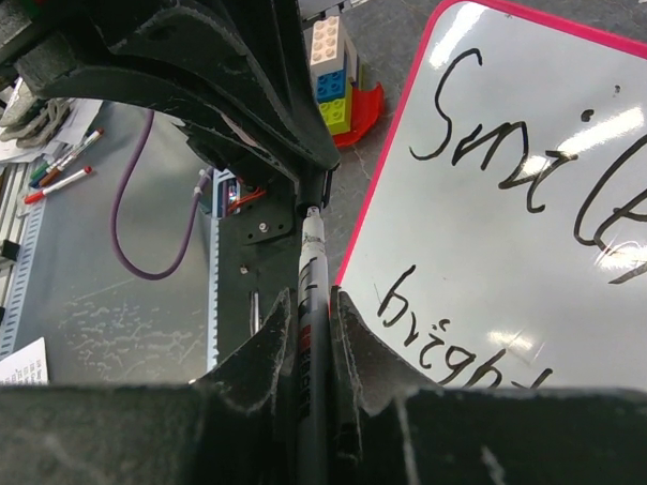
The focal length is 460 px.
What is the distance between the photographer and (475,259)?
29.2 cm

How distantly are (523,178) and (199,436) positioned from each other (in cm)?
26.4

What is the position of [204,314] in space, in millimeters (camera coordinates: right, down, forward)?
(-136, 82, 528)

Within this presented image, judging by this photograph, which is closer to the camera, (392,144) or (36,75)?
(36,75)

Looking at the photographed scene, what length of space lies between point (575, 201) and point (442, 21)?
134 millimetres

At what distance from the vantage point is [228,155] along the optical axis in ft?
1.541

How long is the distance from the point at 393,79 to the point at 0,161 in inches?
28.95

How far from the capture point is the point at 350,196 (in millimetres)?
510

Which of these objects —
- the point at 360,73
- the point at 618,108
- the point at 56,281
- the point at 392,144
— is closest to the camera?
the point at 618,108

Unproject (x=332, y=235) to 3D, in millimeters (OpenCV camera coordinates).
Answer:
(10, -8, 501)

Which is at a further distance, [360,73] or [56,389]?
[360,73]

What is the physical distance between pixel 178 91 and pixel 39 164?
812 mm

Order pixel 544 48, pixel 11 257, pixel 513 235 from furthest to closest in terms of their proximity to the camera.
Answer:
1. pixel 11 257
2. pixel 513 235
3. pixel 544 48

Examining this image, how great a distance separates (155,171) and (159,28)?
59.7 cm

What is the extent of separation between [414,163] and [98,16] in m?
0.237

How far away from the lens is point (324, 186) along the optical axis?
200mm

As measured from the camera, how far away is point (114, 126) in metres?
0.765

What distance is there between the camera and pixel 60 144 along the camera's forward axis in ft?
2.553

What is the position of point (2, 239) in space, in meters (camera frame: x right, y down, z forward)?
(-0.513, -0.005, 0.733)

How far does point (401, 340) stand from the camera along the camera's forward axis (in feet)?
1.153

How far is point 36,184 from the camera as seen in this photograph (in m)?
0.785

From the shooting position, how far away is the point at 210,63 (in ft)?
0.460

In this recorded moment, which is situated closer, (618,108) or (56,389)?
(56,389)
